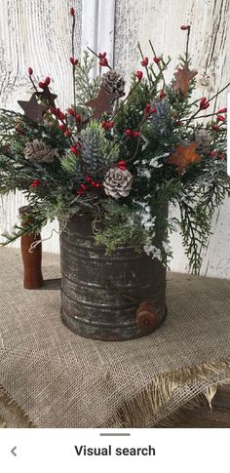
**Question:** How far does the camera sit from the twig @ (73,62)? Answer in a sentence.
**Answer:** Along the camera's viewing axis, the twig @ (73,62) is 927 mm out.

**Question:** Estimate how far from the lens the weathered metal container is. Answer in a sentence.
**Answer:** The weathered metal container lies at roughly 1012 mm from the camera.

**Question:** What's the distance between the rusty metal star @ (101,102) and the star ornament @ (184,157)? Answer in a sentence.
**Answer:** The vector from the rusty metal star @ (101,102) to the star ornament @ (184,157) has a length of 118 mm.

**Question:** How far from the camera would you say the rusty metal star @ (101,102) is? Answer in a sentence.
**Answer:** Along the camera's viewing axis, the rusty metal star @ (101,102) is 921 mm out.

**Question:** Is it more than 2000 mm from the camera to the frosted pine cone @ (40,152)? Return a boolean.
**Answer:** false

